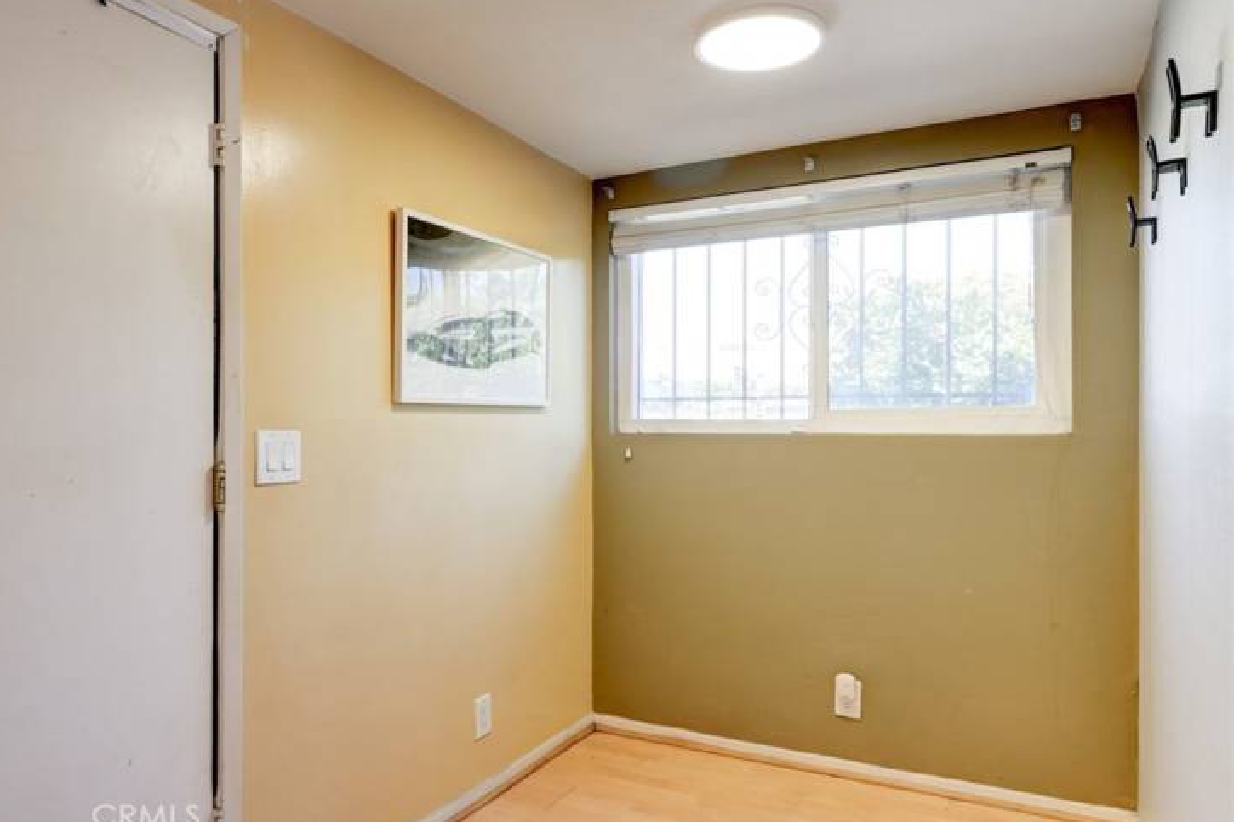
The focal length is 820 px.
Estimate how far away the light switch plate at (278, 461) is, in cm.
194.2
